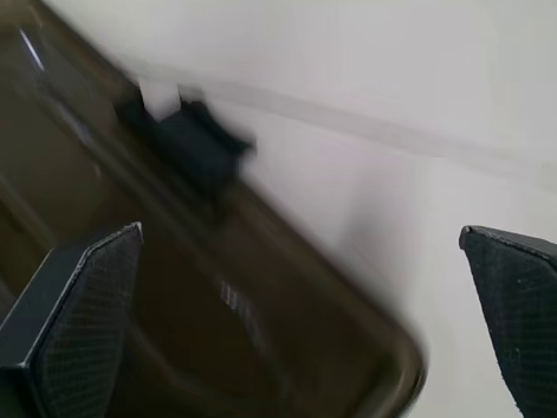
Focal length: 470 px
Which one is deeper in the image, the point at column 361, row 381 or the point at column 31, row 2? Answer in a sentence. -> The point at column 31, row 2 is farther.
From where this photo was taken, how far away is the point at column 26, row 78, in centimetres? Tell me briefly. -> Roughly 17.8 centimetres.
How far into the scene is the point at column 337, row 258, counting from the camera, in centimetres? Answer in a sentence. -> The camera is 15.3 centimetres from the point at column 337, row 258.
How far back from the lens is the point at column 240, row 91, in centimetres? Tell me briefly. -> Approximately 18.6 centimetres.
